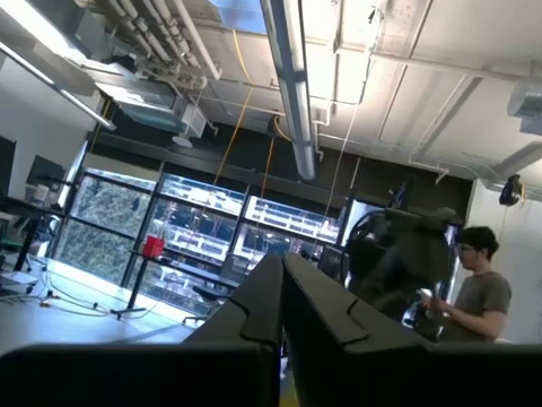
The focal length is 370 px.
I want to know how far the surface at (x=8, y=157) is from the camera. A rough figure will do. It's 347cm away.
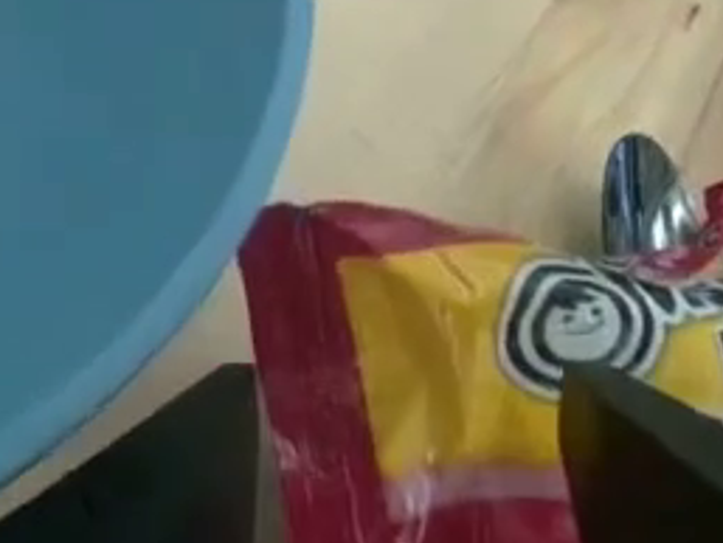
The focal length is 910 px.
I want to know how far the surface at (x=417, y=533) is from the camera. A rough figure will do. It's 11cm away.
